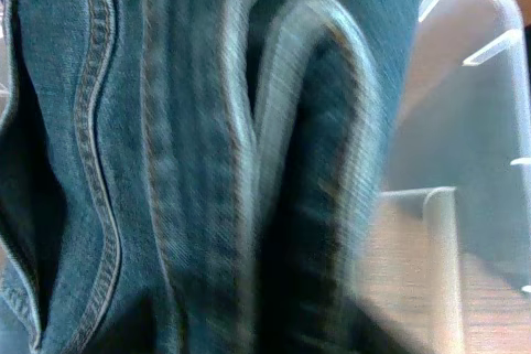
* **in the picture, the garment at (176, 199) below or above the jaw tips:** Above.
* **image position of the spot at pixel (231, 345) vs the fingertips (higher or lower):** Lower.
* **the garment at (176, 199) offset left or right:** 14 millimetres to the left.
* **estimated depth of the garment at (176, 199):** 76 millimetres.
